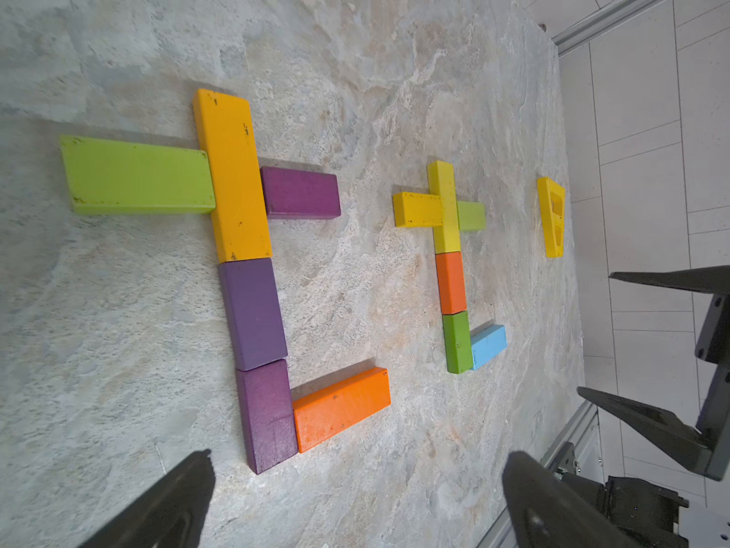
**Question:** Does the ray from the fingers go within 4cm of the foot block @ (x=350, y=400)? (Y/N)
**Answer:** N

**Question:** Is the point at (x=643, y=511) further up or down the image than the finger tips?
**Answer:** The point at (x=643, y=511) is further down in the image.

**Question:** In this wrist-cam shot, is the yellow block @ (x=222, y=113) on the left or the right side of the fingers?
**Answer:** Left!

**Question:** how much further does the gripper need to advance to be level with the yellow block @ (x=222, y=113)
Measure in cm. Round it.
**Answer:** Roughly 13cm ahead of the tips.

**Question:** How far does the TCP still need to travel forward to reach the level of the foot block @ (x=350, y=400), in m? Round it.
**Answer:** The foot block @ (x=350, y=400): 0.10m.

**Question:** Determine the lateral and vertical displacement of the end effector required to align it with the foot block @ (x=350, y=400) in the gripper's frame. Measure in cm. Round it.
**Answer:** The gripper should go 1cm left and 8cm down.

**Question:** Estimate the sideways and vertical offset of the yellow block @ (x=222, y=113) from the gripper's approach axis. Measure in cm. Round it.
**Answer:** You'd move 8cm left and 9cm up.

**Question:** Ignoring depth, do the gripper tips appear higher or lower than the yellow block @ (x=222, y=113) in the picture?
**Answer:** In the picture, the gripper tips appear lower than the yellow block @ (x=222, y=113).

